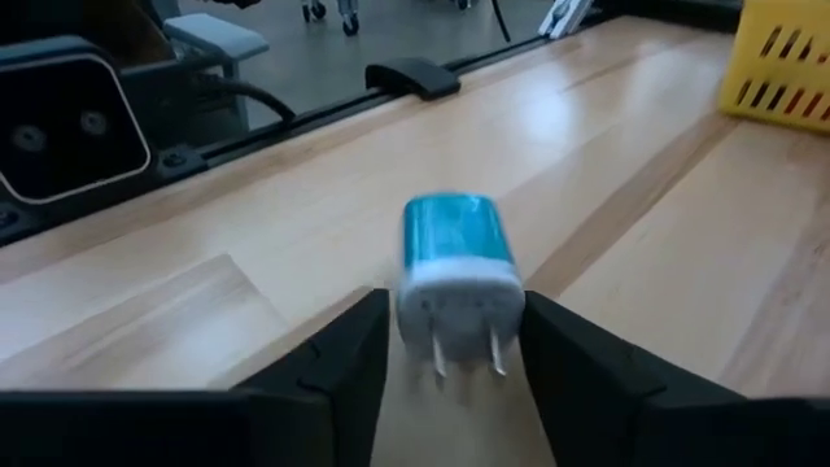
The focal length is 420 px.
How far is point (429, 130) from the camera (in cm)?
20.9
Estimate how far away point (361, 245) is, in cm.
14.4
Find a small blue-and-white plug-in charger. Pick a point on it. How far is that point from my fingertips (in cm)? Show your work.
Where the fingertips would meet: pixel (456, 307), depth ≈ 10.9 cm
Small blue-and-white plug-in charger: pixel (462, 291), depth ≈ 9.4 cm
Ahead = object depth - fingertip depth = 9.4 - 10.9 = -1.5 cm
Right of the fingertips ≈ 0.0 cm
Down from the fingertips ≈ -0.6 cm
Straight-line distance = √(ahead² + right² + down²) = √((-1.5)² + 0.0² + (-0.6)²) = 1.6 cm
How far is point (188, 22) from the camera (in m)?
0.72
